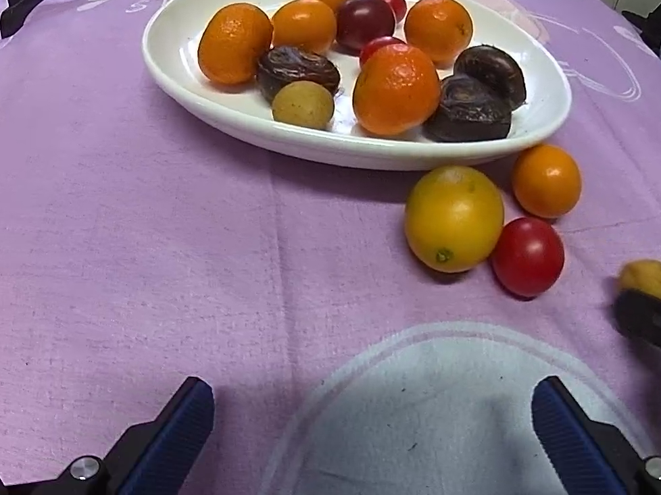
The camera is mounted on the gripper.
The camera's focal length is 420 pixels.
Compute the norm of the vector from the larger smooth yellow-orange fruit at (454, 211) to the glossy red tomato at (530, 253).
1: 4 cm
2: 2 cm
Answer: 1
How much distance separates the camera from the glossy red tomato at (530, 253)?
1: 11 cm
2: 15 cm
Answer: 2
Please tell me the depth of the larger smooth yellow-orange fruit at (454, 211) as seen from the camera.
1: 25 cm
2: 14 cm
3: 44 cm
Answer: 2
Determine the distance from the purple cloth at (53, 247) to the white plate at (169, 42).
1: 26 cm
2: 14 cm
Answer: 2
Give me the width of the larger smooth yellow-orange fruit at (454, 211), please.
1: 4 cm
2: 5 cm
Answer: 1
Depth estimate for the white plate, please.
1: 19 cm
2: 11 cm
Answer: 1
